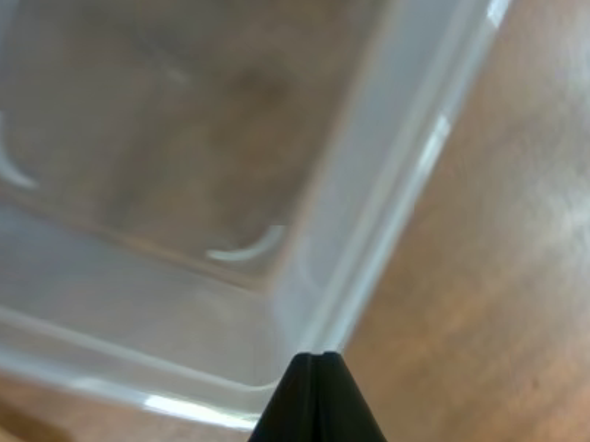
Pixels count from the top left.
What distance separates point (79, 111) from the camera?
about 231 millimetres
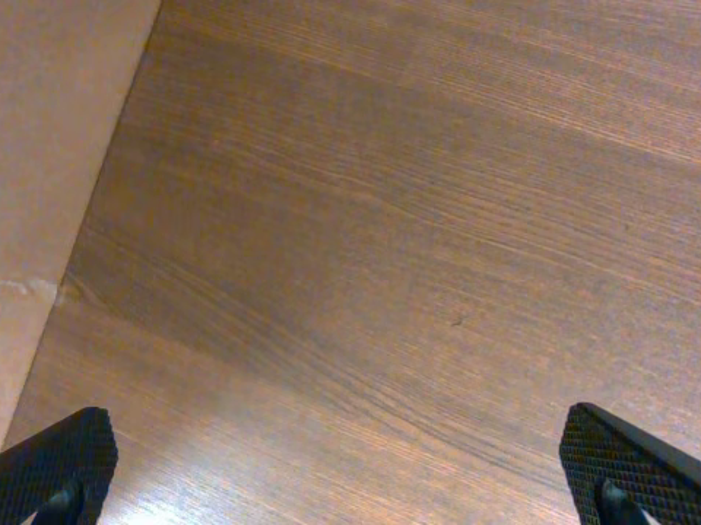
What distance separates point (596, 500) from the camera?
about 85 millimetres
